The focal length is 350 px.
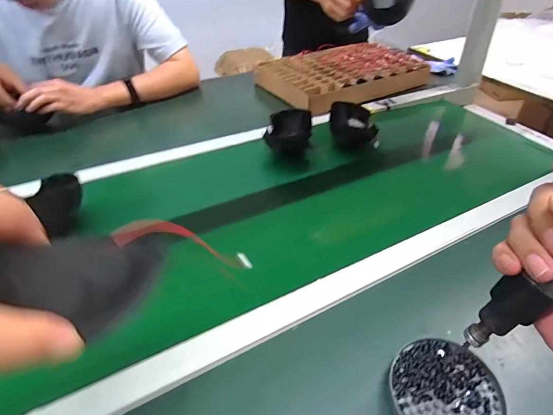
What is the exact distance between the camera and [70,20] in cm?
91.8

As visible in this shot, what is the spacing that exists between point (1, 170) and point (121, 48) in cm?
46.7

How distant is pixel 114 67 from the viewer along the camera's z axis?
1028 mm

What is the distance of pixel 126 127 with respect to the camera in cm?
94.4

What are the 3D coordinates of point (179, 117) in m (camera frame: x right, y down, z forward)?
(-0.266, -0.252, 1.005)

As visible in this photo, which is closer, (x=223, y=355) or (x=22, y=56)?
(x=223, y=355)

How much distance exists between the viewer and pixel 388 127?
4.059ft

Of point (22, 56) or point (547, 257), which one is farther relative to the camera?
point (22, 56)

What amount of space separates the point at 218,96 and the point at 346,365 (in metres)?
0.837

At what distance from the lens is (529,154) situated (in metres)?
0.976

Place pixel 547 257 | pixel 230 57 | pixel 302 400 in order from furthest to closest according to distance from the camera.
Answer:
pixel 230 57 > pixel 302 400 > pixel 547 257

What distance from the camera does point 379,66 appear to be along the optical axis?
999mm

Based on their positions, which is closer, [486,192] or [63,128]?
[63,128]

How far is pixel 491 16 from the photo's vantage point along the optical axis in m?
0.897

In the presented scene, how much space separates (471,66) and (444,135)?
235 millimetres

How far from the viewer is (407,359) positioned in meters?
0.373

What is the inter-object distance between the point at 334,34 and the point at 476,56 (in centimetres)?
52.8

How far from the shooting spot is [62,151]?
82.9cm

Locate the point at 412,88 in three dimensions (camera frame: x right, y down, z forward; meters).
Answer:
(0.446, -0.389, 1.081)

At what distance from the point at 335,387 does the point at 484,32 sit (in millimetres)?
1040

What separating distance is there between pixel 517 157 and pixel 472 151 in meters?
0.162

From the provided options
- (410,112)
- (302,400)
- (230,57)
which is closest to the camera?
(302,400)

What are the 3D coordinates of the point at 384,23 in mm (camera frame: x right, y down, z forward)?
(295, -498, 905)
